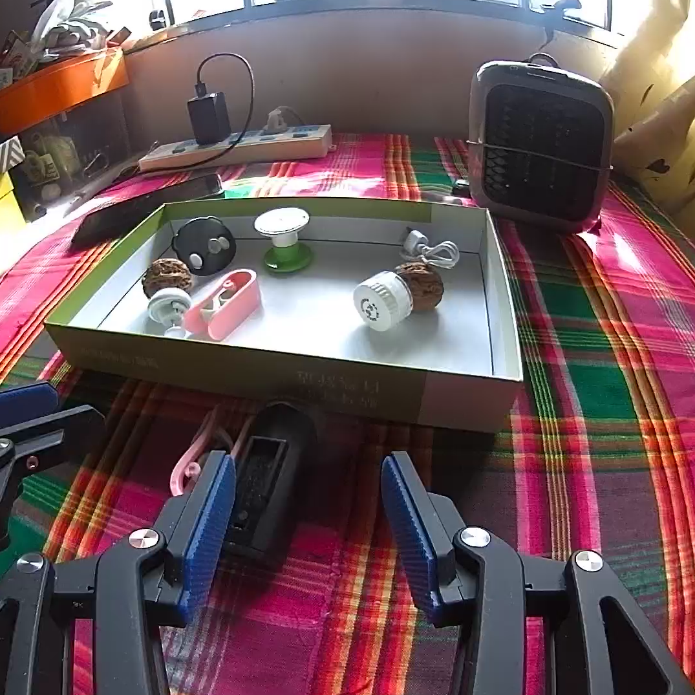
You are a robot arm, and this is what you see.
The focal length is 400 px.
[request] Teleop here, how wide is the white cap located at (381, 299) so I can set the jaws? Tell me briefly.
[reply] Roughly 29 mm.
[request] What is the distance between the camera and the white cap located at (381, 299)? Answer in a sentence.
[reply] That's 189 mm.
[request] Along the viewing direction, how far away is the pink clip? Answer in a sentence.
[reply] I'd say 213 mm.
